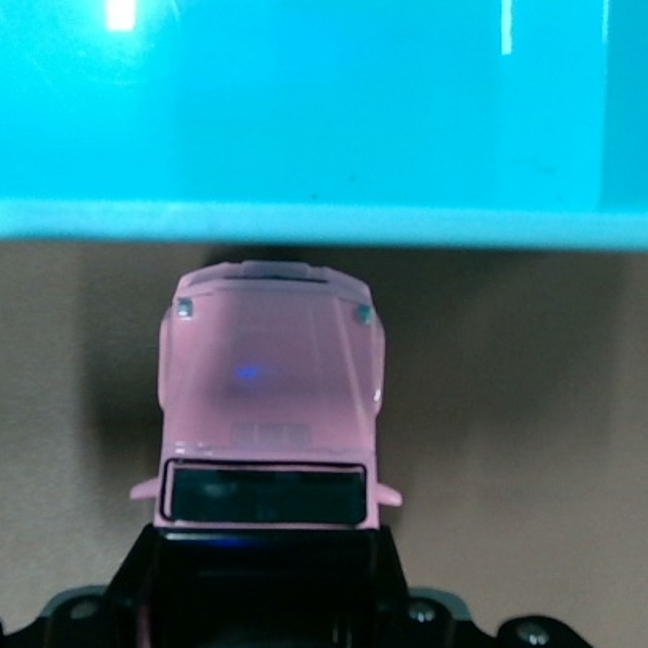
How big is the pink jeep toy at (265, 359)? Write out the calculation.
Real size ≈ 5.7 cm
Edges: (265, 263), (265, 527)
Apparent size = 527 - 263 = 264 px
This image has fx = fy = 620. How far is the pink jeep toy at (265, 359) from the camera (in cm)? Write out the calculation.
Distance from the camera = focal length × real size / apparent size = 620 × 5.7 / 264 = 13.4 cm
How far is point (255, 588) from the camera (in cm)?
12.2
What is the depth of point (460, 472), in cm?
17.0
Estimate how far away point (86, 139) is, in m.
0.156
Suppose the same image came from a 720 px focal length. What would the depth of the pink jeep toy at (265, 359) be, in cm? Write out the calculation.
Distance from the camera = focal length × real size / apparent size = 720 × 5.7 / 264 = 15.5 cm
